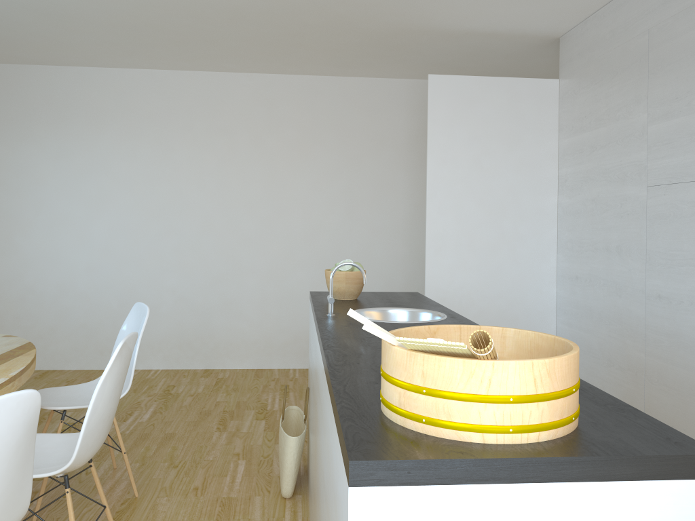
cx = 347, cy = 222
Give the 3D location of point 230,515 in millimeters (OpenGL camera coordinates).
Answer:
(-527, -1317, -2703)

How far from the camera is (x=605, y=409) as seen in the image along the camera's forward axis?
1.19m

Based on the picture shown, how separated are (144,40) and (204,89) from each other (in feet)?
3.08

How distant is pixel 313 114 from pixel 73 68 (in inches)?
85.6

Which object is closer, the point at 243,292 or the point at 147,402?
the point at 147,402

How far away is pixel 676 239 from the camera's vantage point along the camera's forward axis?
298 cm

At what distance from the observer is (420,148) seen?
18.5 feet

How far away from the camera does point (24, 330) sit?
5304mm

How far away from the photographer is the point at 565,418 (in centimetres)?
104

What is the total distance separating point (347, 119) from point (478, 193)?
1756mm

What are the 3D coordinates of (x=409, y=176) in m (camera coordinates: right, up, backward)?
(0.58, 0.44, -5.62)

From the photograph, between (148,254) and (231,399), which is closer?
(231,399)

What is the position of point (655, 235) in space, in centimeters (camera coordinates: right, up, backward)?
(162, -7, -315)

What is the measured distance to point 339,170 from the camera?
5.56 metres

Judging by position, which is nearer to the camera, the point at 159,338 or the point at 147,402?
the point at 147,402

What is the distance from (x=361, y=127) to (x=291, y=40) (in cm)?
130

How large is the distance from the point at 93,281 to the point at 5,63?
6.78 feet

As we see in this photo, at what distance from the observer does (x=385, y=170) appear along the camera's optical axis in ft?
18.4

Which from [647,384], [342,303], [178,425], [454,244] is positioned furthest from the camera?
[454,244]

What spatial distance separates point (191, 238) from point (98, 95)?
1513mm

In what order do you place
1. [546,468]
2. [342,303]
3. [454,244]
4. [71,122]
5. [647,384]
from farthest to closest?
[71,122] → [454,244] → [647,384] → [342,303] → [546,468]

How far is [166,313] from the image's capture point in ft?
17.8

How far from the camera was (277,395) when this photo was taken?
464 centimetres
